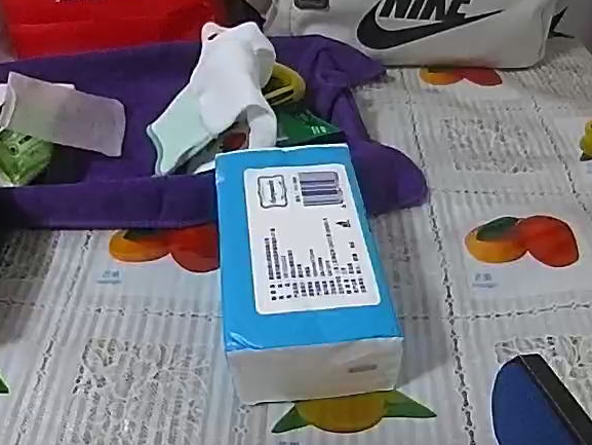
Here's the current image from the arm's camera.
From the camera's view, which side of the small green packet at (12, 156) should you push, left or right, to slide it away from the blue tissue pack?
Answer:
right
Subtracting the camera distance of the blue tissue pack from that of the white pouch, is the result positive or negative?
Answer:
positive
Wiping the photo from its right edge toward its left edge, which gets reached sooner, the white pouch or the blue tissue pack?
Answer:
the blue tissue pack
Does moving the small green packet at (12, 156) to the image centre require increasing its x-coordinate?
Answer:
yes
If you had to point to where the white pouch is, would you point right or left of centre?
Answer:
left
